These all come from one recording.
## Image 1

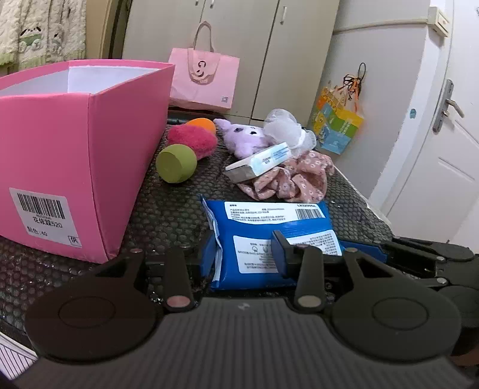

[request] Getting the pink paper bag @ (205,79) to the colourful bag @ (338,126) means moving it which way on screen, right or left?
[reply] right
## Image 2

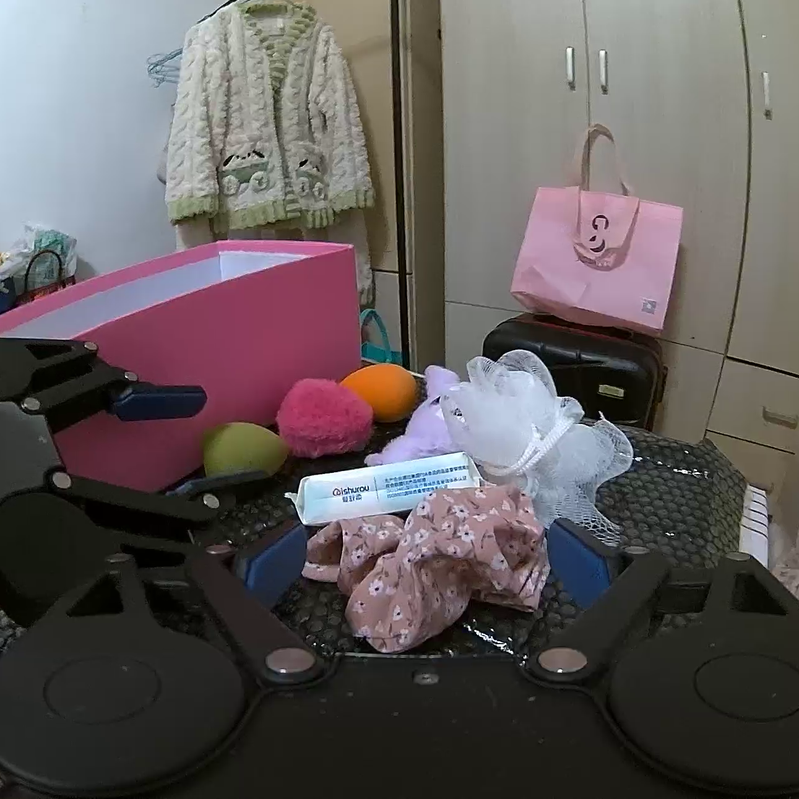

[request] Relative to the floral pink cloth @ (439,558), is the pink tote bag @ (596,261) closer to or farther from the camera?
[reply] farther
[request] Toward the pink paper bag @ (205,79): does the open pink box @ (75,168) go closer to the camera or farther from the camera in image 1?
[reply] farther
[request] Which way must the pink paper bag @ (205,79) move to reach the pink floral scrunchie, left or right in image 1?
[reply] right
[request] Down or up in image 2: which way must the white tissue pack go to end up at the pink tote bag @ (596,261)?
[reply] up
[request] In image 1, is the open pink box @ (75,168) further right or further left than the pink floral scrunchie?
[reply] left
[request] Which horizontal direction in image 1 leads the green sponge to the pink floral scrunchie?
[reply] right
